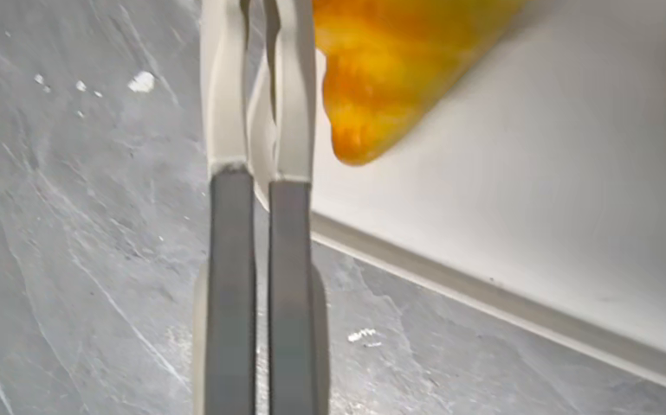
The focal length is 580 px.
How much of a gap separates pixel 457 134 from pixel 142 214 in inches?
5.67

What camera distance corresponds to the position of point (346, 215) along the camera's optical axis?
0.239 meters

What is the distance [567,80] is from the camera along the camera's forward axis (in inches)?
8.61

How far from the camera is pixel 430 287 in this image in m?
0.217

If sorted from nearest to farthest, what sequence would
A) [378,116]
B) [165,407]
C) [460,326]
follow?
[378,116] < [460,326] < [165,407]

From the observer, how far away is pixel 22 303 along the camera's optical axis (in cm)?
29.3

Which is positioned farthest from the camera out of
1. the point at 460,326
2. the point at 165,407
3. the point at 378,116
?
the point at 165,407

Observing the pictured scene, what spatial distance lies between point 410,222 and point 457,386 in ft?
0.203

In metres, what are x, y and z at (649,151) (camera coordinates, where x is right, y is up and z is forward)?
(0.102, 0.015, 0.211)

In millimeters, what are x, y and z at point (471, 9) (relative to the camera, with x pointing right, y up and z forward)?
(40, 54, 190)

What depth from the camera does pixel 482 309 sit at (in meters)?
0.212

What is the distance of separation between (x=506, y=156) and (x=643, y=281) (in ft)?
0.196

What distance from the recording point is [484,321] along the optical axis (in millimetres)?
225

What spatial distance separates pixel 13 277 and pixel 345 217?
18.8 cm

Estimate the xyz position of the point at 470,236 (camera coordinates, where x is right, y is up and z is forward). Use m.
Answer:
(0.050, -0.012, 0.225)

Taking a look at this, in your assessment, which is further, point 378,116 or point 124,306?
point 124,306

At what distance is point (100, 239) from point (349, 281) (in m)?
0.128

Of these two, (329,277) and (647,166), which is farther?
(329,277)

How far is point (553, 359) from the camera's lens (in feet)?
0.714

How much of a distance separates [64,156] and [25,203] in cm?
3.5

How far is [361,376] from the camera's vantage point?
0.237 meters

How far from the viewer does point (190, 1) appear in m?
0.266

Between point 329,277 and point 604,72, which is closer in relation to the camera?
point 604,72
